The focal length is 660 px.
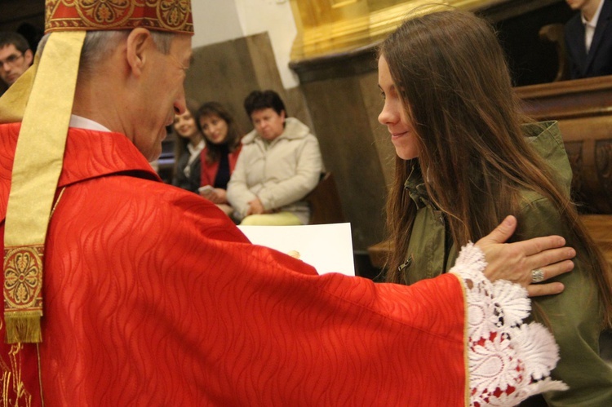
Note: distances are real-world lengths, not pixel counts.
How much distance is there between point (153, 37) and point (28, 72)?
0.26 meters

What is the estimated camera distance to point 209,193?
14.0 ft

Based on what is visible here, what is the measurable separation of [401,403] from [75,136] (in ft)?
2.56

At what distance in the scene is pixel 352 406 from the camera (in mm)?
1180

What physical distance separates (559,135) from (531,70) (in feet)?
9.91

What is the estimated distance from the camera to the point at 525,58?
4.29m

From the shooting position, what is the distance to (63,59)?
4.09 ft

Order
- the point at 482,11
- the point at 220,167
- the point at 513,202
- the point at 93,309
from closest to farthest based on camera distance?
the point at 93,309, the point at 513,202, the point at 482,11, the point at 220,167

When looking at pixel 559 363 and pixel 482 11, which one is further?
pixel 482 11

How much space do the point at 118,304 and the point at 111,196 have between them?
194 mm

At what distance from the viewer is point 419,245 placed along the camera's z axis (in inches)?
62.8

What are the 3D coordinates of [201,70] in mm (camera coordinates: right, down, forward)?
(-805, -1029, 5082)

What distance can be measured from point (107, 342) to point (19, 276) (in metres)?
0.19

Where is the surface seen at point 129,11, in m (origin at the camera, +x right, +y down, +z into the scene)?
(-0.34, -0.37, 1.27)

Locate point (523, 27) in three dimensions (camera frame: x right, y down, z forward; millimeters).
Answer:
(1385, -1122, 4184)

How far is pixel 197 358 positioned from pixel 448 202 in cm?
65

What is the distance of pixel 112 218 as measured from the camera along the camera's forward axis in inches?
44.6

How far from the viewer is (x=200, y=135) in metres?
4.72

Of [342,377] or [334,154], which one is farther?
[334,154]

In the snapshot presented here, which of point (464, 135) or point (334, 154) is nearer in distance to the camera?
point (464, 135)

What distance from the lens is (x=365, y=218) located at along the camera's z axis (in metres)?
4.46

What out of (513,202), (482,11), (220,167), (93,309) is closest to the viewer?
(93,309)

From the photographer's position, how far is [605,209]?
2.65m
